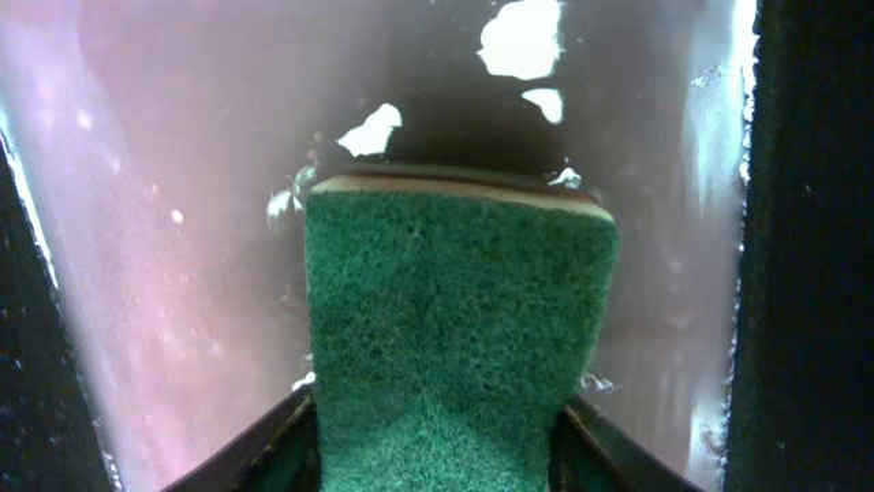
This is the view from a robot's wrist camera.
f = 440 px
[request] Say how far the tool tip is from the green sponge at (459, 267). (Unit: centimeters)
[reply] 3.8 cm
